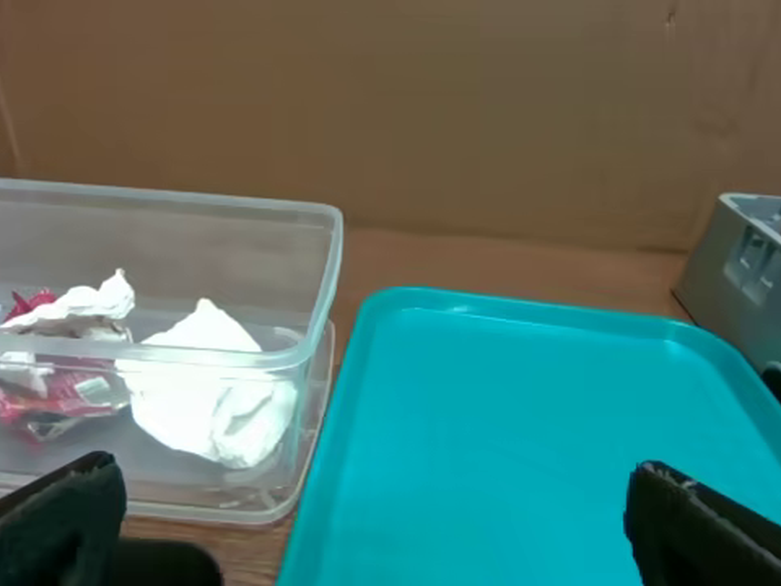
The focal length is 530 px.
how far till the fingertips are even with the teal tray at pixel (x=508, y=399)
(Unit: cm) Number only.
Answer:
22.8
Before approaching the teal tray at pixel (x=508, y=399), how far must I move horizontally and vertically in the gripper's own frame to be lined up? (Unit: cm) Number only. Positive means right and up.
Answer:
(9.1, -15.5)
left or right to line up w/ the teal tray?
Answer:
right
